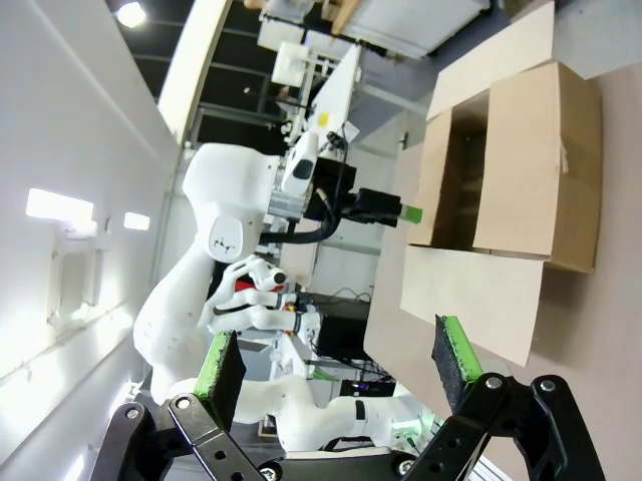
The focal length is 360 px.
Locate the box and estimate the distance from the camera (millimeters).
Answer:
(522, 170), 393 millimeters

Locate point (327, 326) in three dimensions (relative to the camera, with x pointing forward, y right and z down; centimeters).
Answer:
(196.3, 3.4, 41.5)

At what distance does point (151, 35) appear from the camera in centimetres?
530.7

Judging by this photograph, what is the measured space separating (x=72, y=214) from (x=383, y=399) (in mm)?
2686

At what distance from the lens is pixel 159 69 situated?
5694mm

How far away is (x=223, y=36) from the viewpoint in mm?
5455

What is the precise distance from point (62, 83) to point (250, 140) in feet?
15.36

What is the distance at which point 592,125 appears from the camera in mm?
360

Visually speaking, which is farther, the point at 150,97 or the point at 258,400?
the point at 150,97

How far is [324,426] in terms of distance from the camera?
0.80 metres

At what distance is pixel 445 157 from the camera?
57.3 centimetres

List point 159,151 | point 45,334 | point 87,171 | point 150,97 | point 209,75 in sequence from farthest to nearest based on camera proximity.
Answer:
point 209,75, point 159,151, point 150,97, point 87,171, point 45,334

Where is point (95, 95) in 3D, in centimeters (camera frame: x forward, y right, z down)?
(234.9, -180.1, -123.3)

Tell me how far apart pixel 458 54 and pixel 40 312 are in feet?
11.44

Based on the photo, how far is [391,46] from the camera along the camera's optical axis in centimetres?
256.4

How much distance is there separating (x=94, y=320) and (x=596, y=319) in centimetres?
383.3

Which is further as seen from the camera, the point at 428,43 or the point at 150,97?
the point at 150,97

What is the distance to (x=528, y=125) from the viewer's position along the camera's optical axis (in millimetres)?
387
